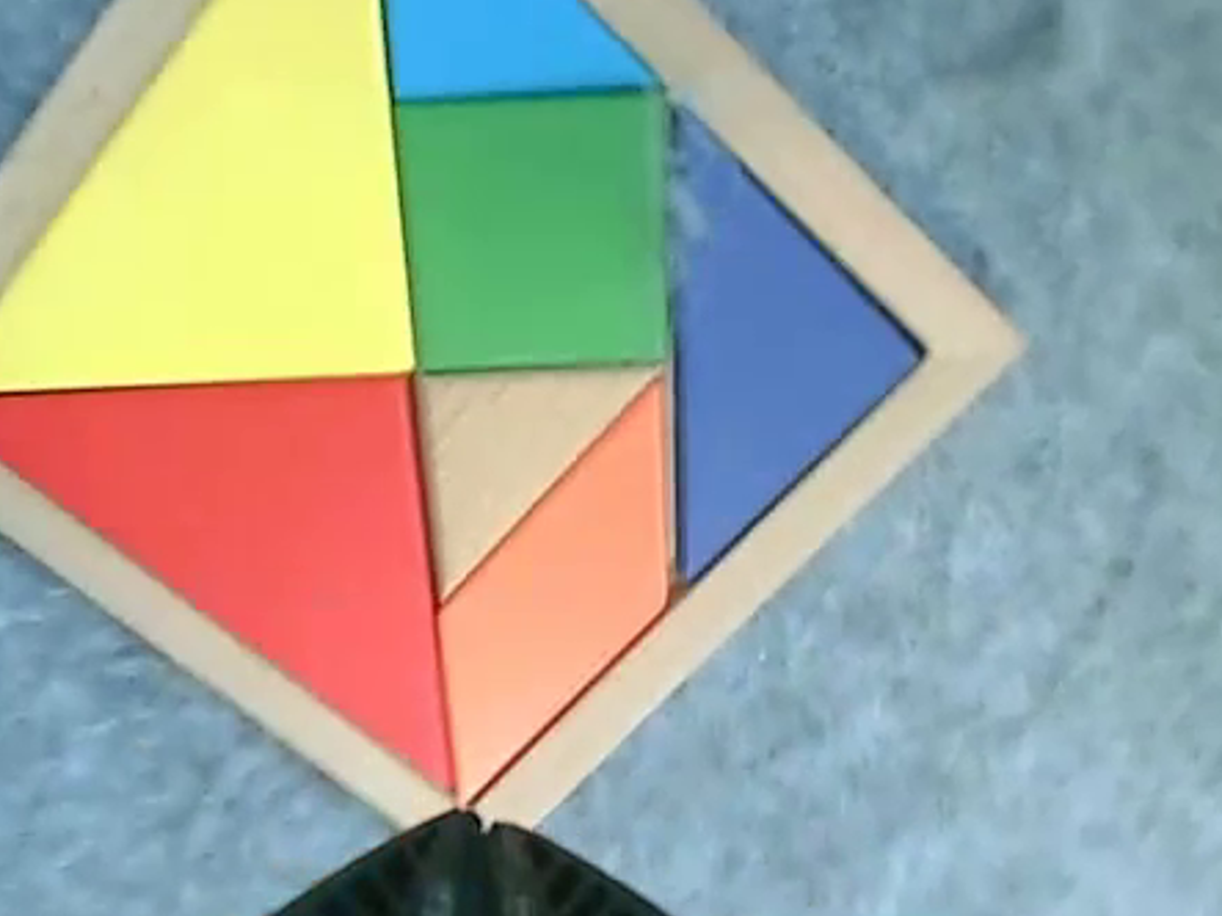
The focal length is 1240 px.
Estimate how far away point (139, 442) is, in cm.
17.8
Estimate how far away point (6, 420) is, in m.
0.18
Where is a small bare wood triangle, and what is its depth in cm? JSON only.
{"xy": [519, 451], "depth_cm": 17.9}
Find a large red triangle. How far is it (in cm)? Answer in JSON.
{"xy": [230, 533], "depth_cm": 18.3}
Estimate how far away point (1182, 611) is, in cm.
19.9
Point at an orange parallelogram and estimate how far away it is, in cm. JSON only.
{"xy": [575, 602], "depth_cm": 18.9}
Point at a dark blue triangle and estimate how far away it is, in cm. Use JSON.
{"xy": [768, 354], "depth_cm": 17.5}
